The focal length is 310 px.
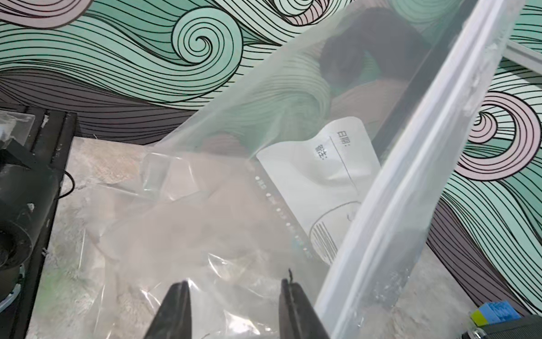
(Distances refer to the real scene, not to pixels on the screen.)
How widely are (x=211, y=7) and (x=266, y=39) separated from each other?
0.416 ft

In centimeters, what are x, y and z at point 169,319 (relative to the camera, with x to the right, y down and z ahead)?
(-2.6, 3.4, 7.9)

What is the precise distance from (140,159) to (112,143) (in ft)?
0.207

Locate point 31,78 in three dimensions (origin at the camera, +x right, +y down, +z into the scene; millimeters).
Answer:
(-401, -141, 458)

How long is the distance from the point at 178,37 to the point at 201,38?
4.1 cm

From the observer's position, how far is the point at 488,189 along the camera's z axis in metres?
0.677

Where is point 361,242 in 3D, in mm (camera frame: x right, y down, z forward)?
(24, 18, 89)

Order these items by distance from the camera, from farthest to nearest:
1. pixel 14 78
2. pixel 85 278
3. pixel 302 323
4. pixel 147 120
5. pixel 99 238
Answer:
1. pixel 147 120
2. pixel 14 78
3. pixel 99 238
4. pixel 85 278
5. pixel 302 323

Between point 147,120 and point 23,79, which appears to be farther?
point 147,120

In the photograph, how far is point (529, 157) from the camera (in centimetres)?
62.5

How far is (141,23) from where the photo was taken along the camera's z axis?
1.541ft

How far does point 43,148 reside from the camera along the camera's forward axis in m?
0.443

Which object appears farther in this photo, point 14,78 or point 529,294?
point 529,294

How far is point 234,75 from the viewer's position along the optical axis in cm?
60.1

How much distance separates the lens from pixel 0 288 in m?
0.268

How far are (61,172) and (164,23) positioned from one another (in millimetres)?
276

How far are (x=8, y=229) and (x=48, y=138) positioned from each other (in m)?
0.298

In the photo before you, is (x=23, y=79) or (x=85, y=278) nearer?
(x=85, y=278)

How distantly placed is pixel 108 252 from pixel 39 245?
0.078m

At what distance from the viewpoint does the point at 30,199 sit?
241 millimetres

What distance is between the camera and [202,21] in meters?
0.506

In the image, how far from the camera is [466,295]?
66.5 centimetres

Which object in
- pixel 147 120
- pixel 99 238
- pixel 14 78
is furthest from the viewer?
pixel 147 120
